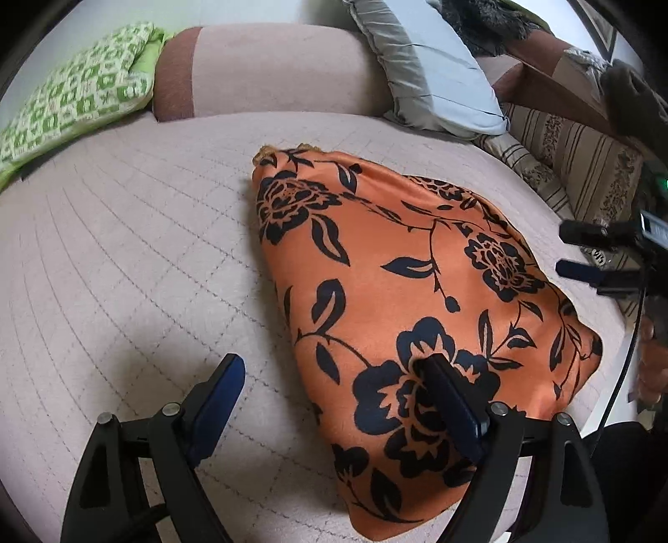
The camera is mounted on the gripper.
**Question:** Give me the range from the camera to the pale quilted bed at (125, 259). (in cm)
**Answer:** 17.0 centimetres

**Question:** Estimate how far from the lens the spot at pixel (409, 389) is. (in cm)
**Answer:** 10.4 centimetres

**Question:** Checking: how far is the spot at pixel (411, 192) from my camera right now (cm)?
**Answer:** 21.7 centimetres

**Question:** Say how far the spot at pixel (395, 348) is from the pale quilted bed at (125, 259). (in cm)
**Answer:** 22.2 centimetres

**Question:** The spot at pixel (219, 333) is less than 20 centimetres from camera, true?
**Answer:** Yes

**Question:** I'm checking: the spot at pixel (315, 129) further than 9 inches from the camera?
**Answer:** Yes

